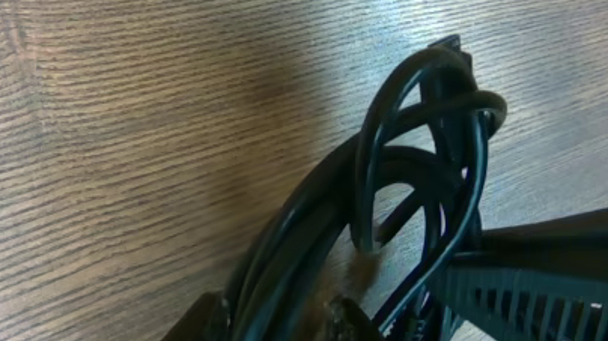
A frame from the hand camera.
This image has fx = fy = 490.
Is the distance from the camera to the point at (440, 311) greater than the distance to the point at (452, 105)?
A) No
B) Yes
=> B
What is the distance between the camera and the point at (602, 78)?
A) 4.9 centimetres
B) 15.7 centimetres
C) 8.8 centimetres
D) 28.0 centimetres
=> D
how far away is the point at (535, 253) from the camera in this shot
A) 15.7 centimetres
B) 8.3 centimetres
=> A
How long would a straight line from the point at (440, 311) to the point at (602, 78) be?
A) 74.6 centimetres
B) 18.4 centimetres
C) 37.1 centimetres
=> B
